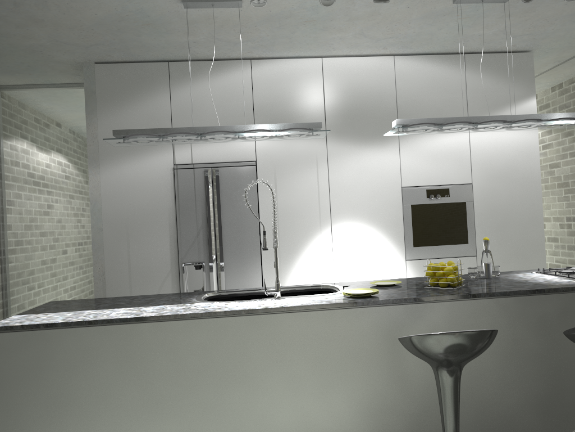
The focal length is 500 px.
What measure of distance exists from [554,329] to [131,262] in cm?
341

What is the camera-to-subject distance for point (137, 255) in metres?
4.54

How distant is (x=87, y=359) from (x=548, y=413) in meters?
2.60

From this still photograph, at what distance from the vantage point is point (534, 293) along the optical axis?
287 centimetres

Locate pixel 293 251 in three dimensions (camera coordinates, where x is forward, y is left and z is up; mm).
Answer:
(4660, -55, -334)

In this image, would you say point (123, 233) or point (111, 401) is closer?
point (111, 401)

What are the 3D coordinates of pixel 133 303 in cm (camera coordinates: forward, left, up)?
(318, 98, -56)

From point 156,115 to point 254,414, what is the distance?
2919mm

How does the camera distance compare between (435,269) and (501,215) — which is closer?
(435,269)

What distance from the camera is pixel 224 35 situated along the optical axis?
4.09 meters

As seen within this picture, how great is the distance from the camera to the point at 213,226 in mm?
4551

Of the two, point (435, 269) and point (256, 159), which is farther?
point (256, 159)

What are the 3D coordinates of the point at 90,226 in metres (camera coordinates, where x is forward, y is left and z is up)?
(5.14, 2.04, -0.11)

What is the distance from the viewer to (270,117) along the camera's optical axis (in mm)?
4666

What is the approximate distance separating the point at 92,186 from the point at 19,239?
1.22 m

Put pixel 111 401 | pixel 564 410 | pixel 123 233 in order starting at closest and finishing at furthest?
1. pixel 111 401
2. pixel 564 410
3. pixel 123 233

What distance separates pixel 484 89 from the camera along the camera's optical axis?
485 cm

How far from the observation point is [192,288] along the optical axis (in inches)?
183

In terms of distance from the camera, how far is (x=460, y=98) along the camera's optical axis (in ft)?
15.8

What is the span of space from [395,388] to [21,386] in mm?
2010

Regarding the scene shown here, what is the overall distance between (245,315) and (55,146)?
3.46 meters

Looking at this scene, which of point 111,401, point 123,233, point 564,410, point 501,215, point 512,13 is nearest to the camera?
point 111,401

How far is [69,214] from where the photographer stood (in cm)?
513
